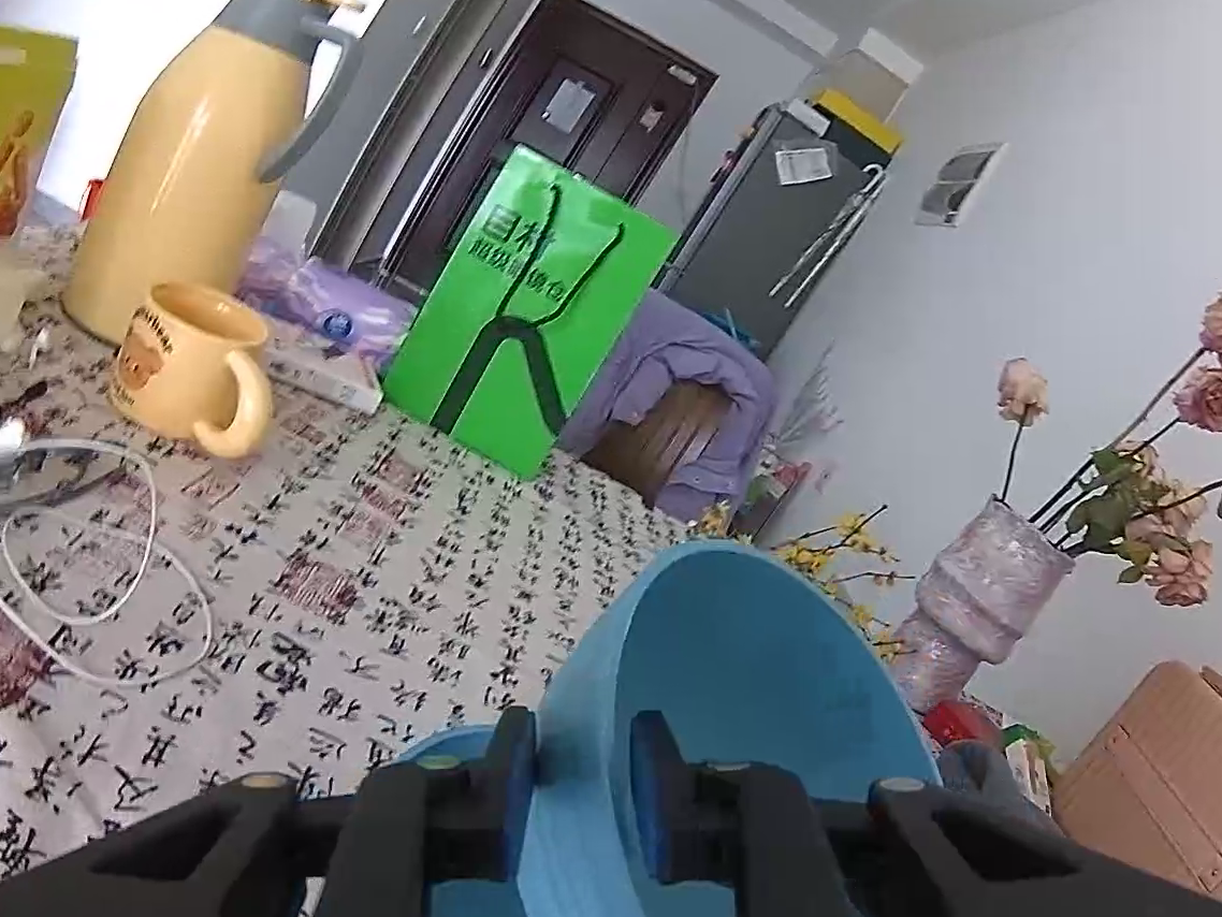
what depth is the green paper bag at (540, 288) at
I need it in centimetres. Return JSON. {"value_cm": 68.5}
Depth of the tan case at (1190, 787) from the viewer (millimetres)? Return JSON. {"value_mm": 569}
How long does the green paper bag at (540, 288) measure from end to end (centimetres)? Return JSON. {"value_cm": 25.7}
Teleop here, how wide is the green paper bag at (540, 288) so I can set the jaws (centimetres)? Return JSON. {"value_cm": 16.3}
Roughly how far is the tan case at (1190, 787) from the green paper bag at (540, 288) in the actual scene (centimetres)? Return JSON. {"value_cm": 76.8}
